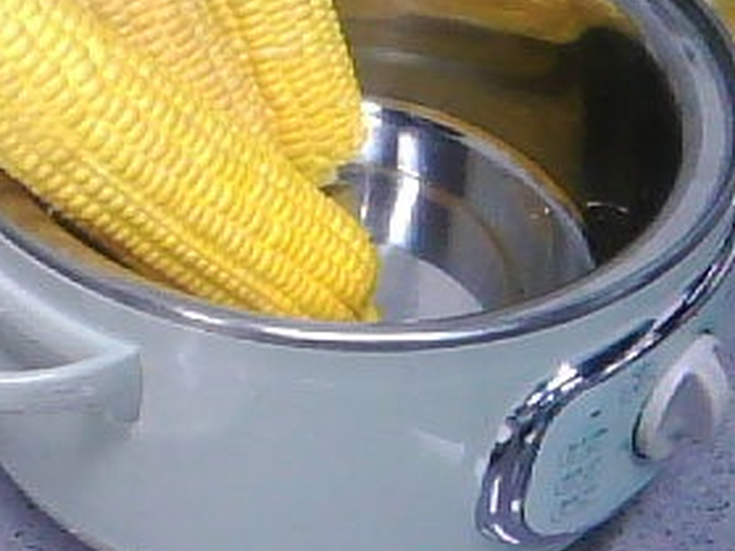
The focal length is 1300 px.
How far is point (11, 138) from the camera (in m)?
0.322
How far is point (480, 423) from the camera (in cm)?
32.8
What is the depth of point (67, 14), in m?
0.322
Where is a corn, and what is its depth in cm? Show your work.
Pixel: (69, 109)
Edges: (29, 186), (128, 46)
Size in the image = √((128 − 29)² + (186 − 46)²) = 171 px
True size ≈ 4.3 cm
Depth = focal length × true size / size in the image = 1300 × 4.3 / 171 = 32.7 cm
